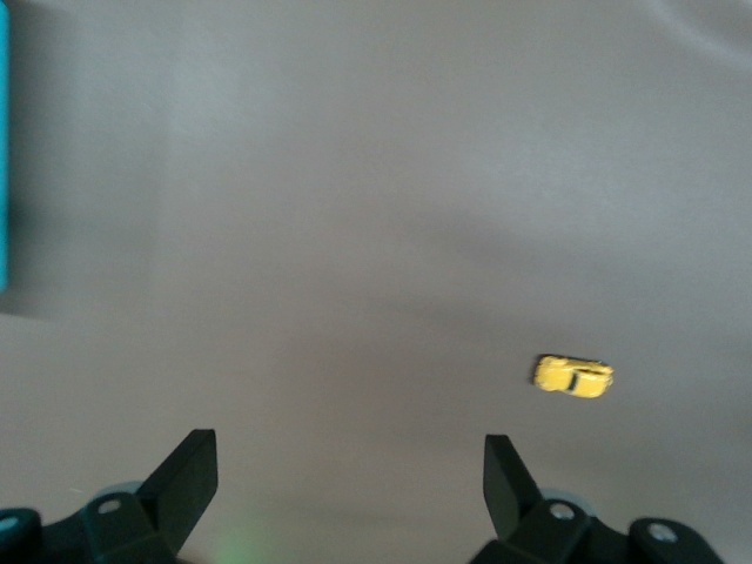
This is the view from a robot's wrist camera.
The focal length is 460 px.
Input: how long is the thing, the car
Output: ~10.7 cm
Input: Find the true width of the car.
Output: ~4.9 cm
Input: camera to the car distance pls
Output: ~60.0 cm
